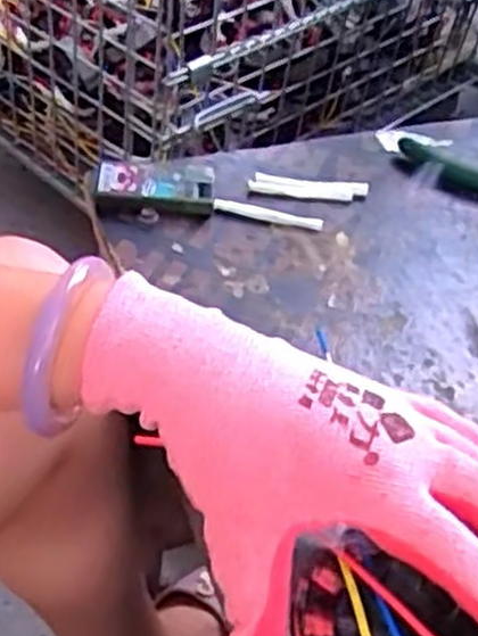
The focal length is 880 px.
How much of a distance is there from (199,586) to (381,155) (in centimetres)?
37.7

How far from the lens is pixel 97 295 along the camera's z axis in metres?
0.32

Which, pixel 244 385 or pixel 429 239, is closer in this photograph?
pixel 244 385

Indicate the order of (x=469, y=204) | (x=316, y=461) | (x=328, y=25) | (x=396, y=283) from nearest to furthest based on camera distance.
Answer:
(x=316, y=461) → (x=396, y=283) → (x=469, y=204) → (x=328, y=25)

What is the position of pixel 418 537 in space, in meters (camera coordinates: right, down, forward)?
(0.056, 0.069, 0.288)

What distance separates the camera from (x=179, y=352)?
0.30 meters

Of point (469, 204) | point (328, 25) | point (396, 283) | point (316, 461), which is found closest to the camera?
point (316, 461)

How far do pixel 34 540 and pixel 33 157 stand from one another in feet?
2.96

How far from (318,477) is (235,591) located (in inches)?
1.96

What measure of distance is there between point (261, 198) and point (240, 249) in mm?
51

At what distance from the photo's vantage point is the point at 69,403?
326mm

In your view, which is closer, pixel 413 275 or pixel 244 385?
pixel 244 385

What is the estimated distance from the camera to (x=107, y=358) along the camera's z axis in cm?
29.9

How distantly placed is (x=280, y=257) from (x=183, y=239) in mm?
55

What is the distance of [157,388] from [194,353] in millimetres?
17

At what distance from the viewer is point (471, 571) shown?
28.7 cm

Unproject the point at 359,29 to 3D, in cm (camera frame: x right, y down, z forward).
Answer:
(16.2, -39.5, 121.3)

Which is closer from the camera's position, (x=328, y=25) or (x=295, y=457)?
(x=295, y=457)

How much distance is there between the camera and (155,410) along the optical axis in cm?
30.2

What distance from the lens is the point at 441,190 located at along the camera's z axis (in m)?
0.54

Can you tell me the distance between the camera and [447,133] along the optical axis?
0.58m

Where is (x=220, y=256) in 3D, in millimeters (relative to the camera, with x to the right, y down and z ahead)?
(-11, -33, 476)

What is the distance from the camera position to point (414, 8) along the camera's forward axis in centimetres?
130.1
